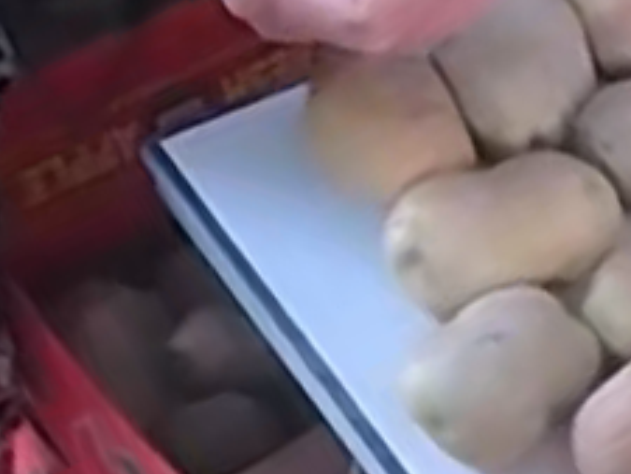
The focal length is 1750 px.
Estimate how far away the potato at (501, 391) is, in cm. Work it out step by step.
Edges: (565, 304), (434, 442)
Physical size ≈ 6.3 cm
Size in the image = √((565 − 434)² + (442 − 304)²) = 190 px
Depth = focal length × physical size ÷ size in the image = 1750 × 6.3 ÷ 190 = 58.0 cm
